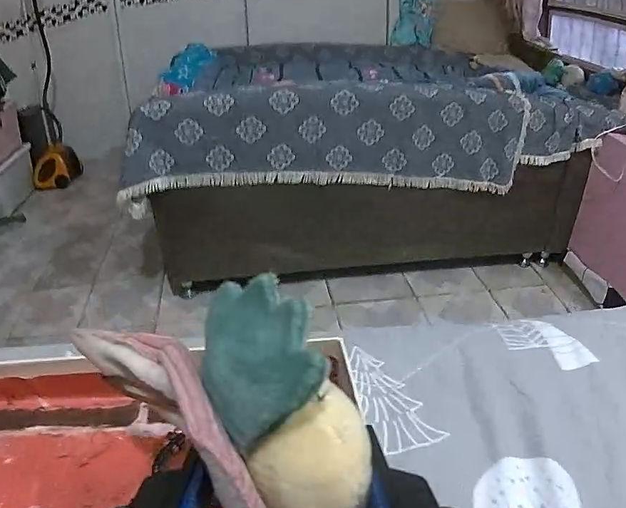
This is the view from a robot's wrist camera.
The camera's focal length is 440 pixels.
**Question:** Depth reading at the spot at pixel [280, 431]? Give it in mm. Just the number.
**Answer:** 85

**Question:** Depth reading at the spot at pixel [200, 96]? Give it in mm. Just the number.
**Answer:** 1205

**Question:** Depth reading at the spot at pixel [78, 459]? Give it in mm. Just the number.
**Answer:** 200

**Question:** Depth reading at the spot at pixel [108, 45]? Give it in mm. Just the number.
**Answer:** 2717

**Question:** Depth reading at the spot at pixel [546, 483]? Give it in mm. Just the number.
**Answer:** 184

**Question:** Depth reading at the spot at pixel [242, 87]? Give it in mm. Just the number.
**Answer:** 1253

